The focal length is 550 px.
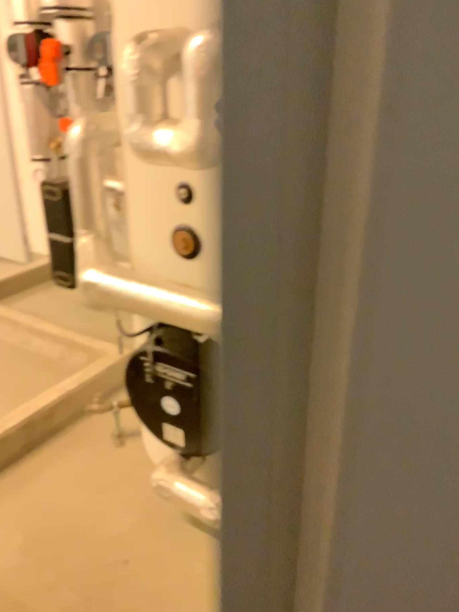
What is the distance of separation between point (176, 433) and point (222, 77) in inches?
43.3

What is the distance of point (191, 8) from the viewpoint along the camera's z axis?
4.26 feet

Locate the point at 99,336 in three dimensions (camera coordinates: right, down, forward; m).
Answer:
(-0.68, 0.16, 2.90)

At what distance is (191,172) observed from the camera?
1473 mm

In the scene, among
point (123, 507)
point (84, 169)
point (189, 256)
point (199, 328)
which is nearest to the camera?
point (199, 328)

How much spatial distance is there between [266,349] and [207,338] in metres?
1.41

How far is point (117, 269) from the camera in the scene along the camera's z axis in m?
1.59

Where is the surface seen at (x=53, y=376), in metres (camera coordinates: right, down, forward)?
(-0.82, 0.33, 2.60)

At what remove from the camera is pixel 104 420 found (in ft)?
7.48

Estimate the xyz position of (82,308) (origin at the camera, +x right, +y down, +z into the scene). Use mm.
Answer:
(-866, 11, 3246)

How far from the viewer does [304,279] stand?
166mm

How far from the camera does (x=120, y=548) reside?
1.70 m

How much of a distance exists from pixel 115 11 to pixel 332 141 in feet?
5.45

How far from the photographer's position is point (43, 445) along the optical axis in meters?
2.14

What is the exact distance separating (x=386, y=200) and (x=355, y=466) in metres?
0.07

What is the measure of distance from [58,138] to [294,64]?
2.99 metres

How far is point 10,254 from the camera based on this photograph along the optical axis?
388cm

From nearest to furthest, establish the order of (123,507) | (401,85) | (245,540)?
(401,85)
(245,540)
(123,507)

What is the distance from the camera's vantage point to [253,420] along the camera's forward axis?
0.58ft

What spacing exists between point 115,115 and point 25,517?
51.7 inches

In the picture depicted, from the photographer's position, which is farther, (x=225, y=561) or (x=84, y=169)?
(x=84, y=169)

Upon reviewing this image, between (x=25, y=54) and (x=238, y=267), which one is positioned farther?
(x=25, y=54)

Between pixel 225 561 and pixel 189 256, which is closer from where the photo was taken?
pixel 225 561
